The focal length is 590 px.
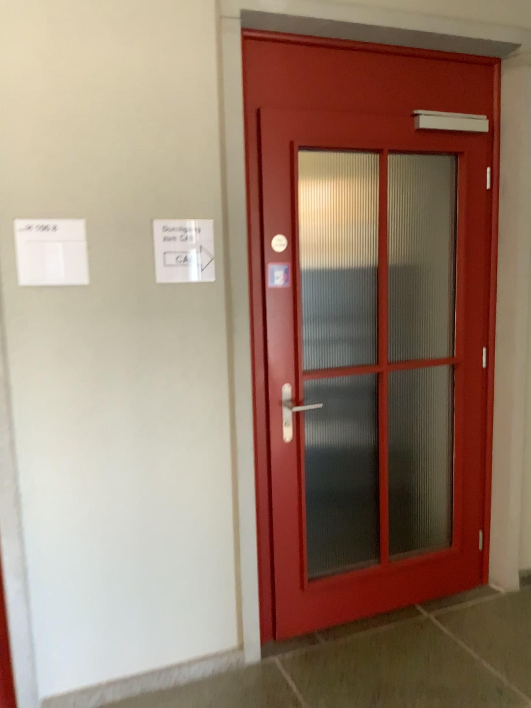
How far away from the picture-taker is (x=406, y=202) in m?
2.87

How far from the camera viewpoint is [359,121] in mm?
2338

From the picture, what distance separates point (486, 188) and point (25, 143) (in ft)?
6.13

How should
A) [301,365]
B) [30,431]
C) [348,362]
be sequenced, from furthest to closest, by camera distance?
[348,362], [301,365], [30,431]

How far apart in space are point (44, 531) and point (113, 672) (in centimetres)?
61

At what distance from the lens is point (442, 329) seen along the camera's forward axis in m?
2.94

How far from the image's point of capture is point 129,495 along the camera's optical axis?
212cm

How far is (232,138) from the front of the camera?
206 centimetres

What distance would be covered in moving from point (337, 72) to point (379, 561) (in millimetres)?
2064

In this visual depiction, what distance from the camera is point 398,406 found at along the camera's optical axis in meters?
2.94

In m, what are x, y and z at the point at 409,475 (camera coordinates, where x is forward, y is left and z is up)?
(2.99, -0.73, -0.65)

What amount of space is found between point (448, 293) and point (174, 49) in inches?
65.8

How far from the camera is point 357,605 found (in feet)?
8.46

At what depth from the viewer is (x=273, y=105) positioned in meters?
2.20

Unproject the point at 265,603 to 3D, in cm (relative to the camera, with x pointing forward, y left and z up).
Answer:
(245, 0, -106)

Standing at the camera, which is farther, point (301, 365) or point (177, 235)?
point (301, 365)

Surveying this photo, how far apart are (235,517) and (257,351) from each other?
2.11 feet

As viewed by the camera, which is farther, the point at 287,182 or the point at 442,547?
the point at 442,547

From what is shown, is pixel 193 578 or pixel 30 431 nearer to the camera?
pixel 30 431

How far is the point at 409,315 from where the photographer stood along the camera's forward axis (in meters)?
2.97

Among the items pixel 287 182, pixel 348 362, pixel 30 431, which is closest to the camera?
pixel 30 431

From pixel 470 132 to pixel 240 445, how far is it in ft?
5.29

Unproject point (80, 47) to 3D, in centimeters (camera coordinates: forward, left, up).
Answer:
(188, 58, 95)
